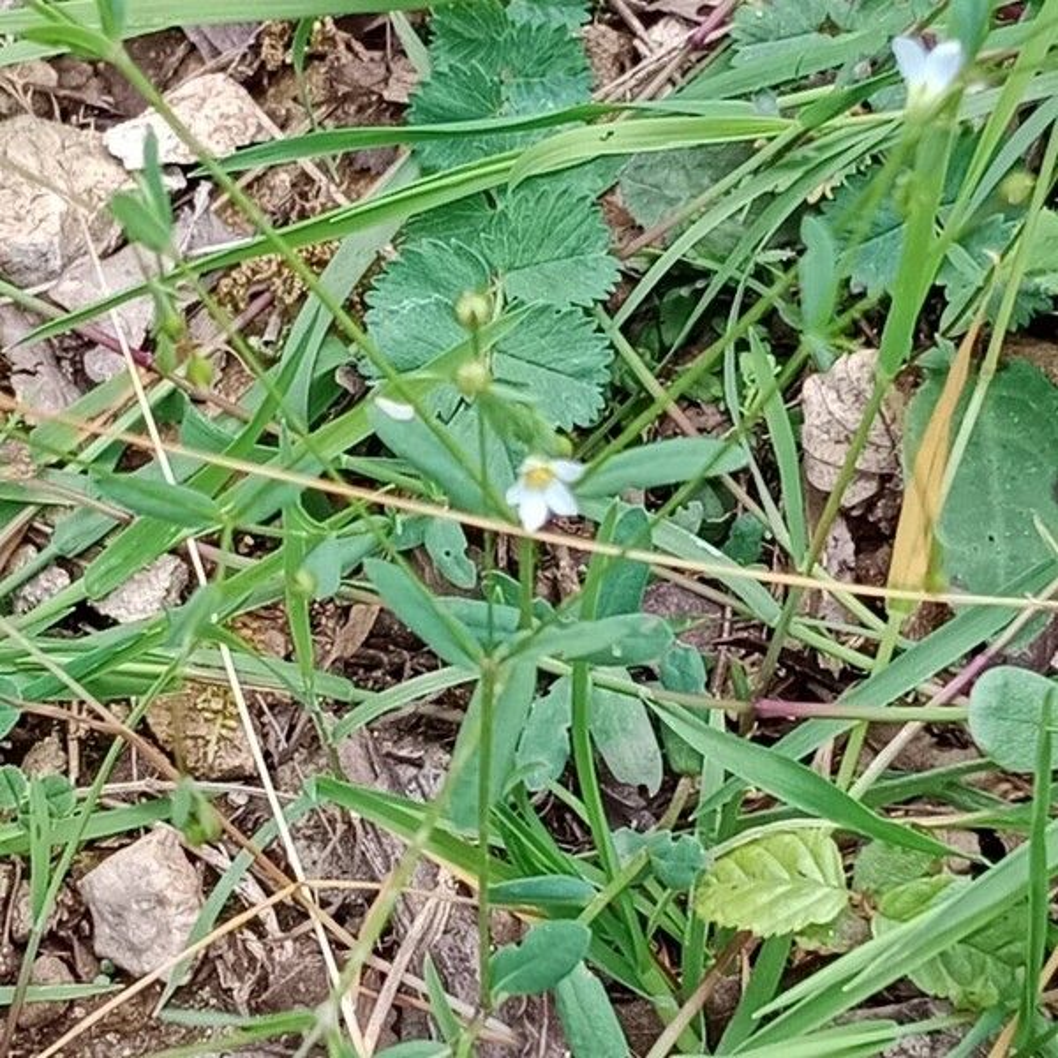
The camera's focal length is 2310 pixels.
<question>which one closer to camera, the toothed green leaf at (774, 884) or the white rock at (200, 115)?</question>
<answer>The toothed green leaf, I think.</answer>
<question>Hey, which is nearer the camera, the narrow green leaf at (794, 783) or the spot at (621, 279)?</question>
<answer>The narrow green leaf at (794, 783) is the nearer one.</answer>
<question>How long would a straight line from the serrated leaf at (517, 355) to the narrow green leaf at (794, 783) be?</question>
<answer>About 6.6 cm apart.</answer>
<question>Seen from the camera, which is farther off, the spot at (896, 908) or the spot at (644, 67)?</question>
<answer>That's the spot at (644, 67).</answer>
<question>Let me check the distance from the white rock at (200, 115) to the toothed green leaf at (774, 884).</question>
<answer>They're about 13.0 cm apart.</answer>
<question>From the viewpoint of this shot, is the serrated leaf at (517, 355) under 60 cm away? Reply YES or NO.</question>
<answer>YES</answer>
